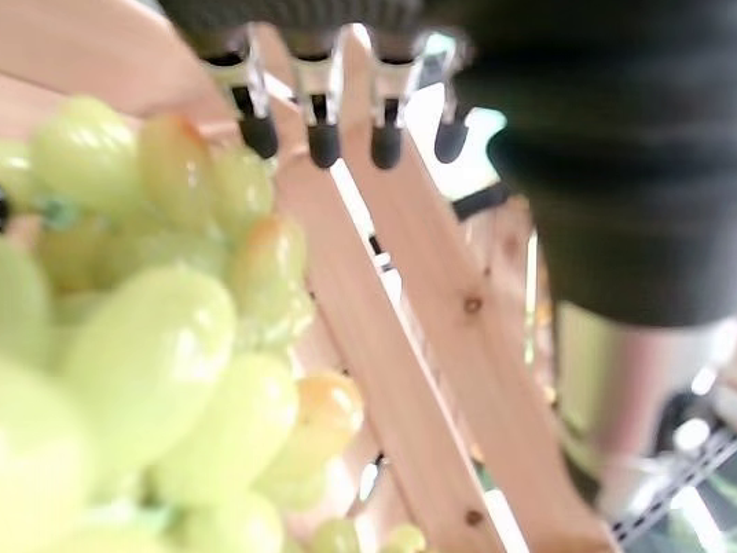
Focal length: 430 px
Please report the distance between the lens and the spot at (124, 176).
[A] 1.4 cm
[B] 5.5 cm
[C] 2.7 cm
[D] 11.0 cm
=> D
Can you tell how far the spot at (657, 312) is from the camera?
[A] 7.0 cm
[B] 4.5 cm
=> A
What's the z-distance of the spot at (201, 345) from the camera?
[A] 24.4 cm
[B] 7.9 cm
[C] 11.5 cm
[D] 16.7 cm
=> B
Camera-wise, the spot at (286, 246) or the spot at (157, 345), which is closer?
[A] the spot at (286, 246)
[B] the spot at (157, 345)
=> B
